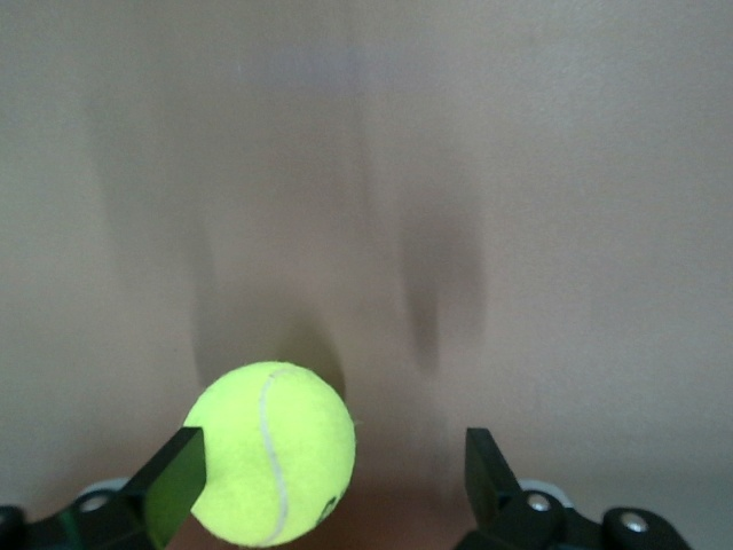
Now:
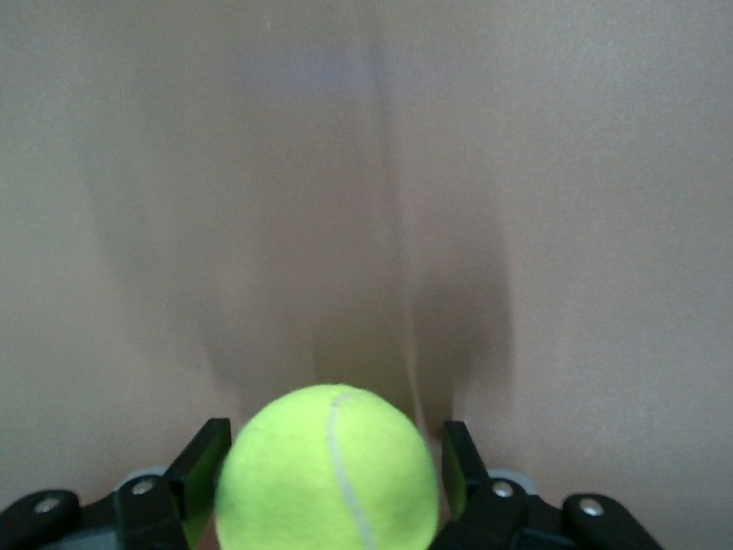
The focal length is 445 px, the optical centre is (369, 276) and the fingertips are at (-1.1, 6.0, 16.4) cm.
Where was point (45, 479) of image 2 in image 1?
[36, 459]
